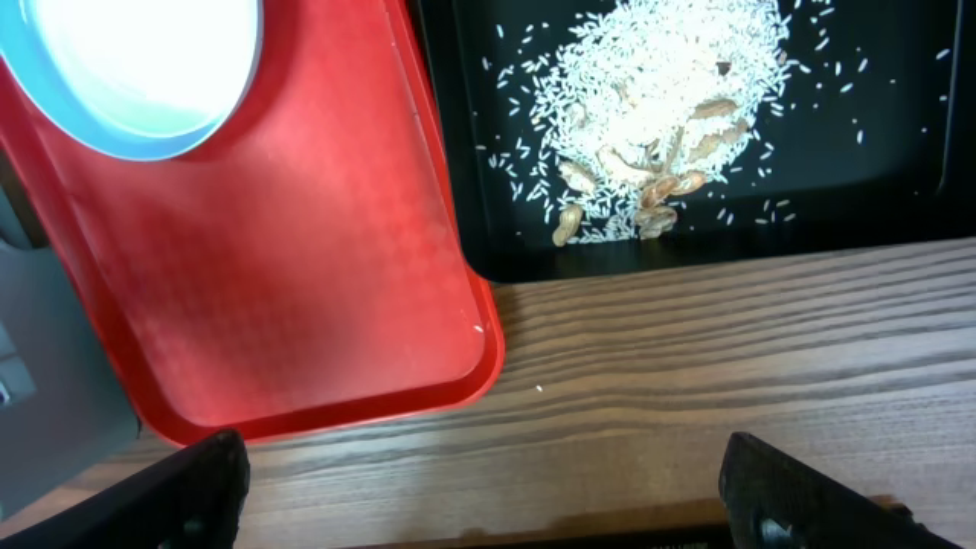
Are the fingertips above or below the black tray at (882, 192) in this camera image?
below
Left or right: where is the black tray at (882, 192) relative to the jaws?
right
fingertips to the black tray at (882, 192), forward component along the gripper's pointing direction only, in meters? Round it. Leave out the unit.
0.19
